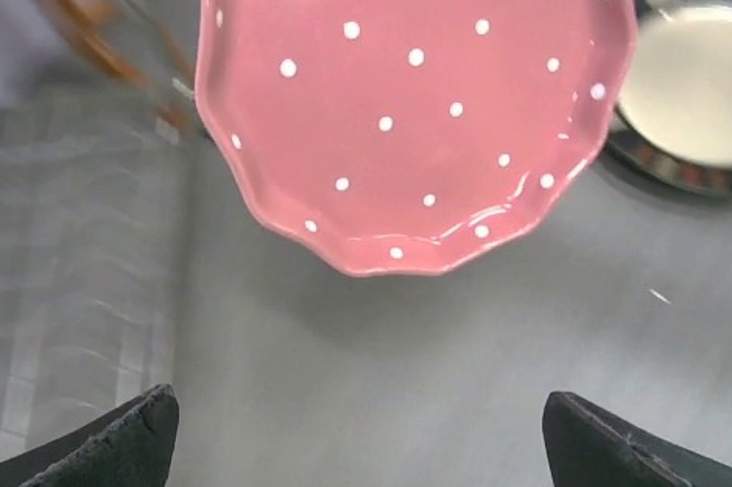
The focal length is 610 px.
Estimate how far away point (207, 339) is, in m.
0.470
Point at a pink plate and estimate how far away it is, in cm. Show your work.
Pixel: (404, 101)
Edge pixels: (200, 111), (611, 111)
Span in the image = 611 - 200 = 411 px
True span ≈ 19.6 cm
Depth = focal length · true span / span in the image = 610 · 19.6 / 411 = 29.1 cm
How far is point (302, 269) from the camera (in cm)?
48.1
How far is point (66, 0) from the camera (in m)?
0.484
